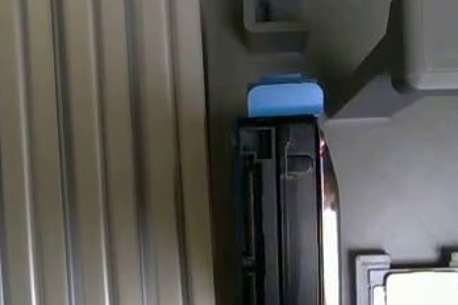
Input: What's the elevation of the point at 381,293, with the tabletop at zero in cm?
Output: 1.6
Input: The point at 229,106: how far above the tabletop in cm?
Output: 0.0
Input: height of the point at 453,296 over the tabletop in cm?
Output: 1.8
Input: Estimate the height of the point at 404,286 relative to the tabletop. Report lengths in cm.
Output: 1.8
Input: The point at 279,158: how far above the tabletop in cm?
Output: 15.3
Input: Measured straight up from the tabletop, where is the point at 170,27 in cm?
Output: 0.0
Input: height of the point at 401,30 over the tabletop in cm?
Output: 13.5
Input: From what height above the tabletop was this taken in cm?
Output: 27.1
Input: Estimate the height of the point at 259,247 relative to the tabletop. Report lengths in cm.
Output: 15.2
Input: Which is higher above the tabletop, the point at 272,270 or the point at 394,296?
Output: point at 272,270
